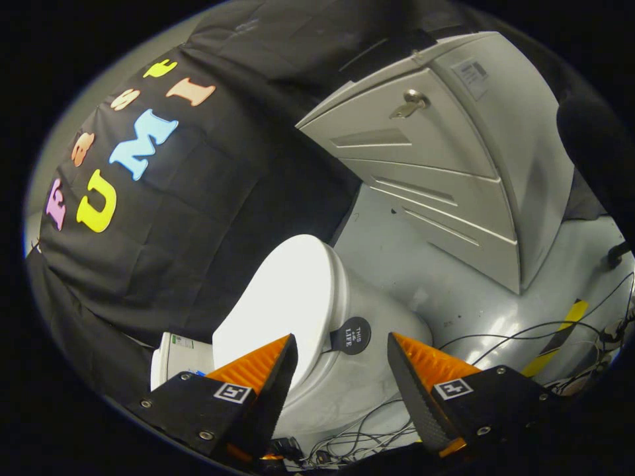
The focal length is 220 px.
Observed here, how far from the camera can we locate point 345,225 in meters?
1.17

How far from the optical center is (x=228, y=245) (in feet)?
3.33

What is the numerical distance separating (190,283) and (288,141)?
984mm

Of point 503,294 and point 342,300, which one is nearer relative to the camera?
point 342,300

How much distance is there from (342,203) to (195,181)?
32.93 inches

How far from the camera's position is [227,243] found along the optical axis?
1.01m

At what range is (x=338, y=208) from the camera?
1274 mm

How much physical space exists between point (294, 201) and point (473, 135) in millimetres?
1058

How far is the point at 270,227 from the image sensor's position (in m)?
1.09

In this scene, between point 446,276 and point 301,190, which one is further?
point 301,190

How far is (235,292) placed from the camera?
1065 millimetres

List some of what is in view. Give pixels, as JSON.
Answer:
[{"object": "toilet", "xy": [338, 370]}, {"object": "round dark sticker", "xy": [351, 336]}, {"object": "grey cabinet", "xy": [444, 158]}]

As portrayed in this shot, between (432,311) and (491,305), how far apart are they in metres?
0.18

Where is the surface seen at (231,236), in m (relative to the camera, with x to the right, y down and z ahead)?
(-0.428, -0.013, 1.014)

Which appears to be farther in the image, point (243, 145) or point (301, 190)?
point (301, 190)

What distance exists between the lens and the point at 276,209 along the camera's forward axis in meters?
1.09

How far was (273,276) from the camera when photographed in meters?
0.40

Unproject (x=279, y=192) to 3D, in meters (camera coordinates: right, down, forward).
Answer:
(-0.199, -0.266, 1.082)
